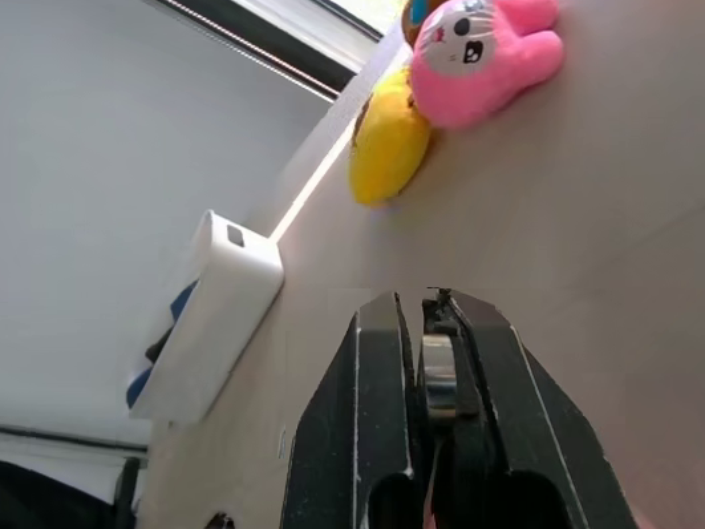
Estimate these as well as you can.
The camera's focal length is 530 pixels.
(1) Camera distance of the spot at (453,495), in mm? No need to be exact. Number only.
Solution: 61
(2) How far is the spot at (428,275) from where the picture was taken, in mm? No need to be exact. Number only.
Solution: 325
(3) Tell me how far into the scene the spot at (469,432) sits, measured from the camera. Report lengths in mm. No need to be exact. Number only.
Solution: 63
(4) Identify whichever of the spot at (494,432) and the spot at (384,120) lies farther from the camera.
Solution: spot at (384,120)
